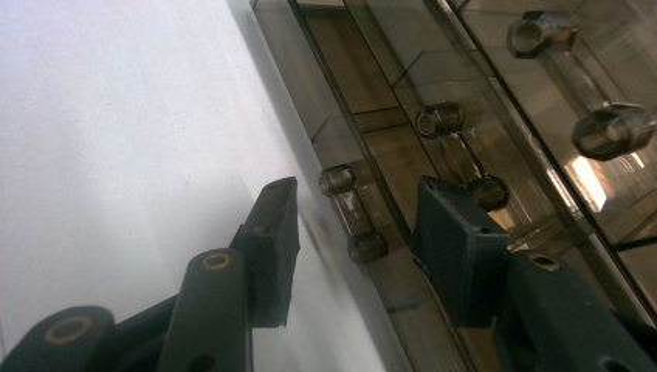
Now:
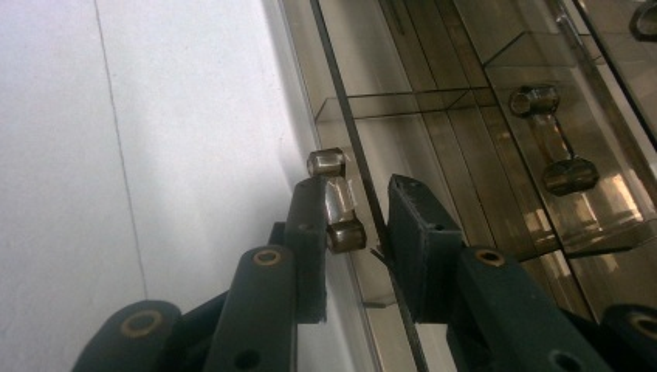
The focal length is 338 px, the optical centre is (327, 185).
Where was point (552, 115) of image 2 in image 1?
[459, 134]
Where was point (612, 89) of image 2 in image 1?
[507, 104]
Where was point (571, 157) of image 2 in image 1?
[481, 175]
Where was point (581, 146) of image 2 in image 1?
[491, 162]
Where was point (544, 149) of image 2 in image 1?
[456, 169]
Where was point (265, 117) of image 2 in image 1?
[168, 161]
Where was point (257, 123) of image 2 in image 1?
[159, 169]
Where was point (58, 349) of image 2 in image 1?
out of view
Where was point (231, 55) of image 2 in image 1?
[125, 96]
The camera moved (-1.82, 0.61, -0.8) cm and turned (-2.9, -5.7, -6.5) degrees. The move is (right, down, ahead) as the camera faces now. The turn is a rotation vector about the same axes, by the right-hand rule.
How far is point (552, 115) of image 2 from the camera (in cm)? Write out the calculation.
Same point in image 1: (459, 134)
Lens distortion: small
With the camera's turn undone = (459, 134) rotated by (2.9, 5.7, 6.5) degrees = (507, 132)
Disparity in x = 507 - 552 = -45 px
Pixels from centre = 507 - 327 = 180 px
Depth = (focal length · move right - pixels from centre · move ahead) / disparity = (338 · (-1.82) - 180 · (-0.8)) / (-45) = (-615.16 - (-144)) / (-45) = -471.16 / (-45) = 10.5 cm
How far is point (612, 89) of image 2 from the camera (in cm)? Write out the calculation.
Same point in image 1: (507, 104)
Lens distortion: small
With the camera's turn undone = (507, 104) rotated by (2.9, 5.7, 6.5) degrees = (565, 105)
Disparity in x = 565 - 612 = -47 px
Pixels from centre = 565 - 327 = 238 px
Depth = (focal length · move right - pixels from centre · move ahead) / disparity = (338 · (-1.82) - 238 · (-0.8)) / (-47) = (-615.16 - (-190.4)) / (-47) = -424.76 / (-47) = 9.0 cm
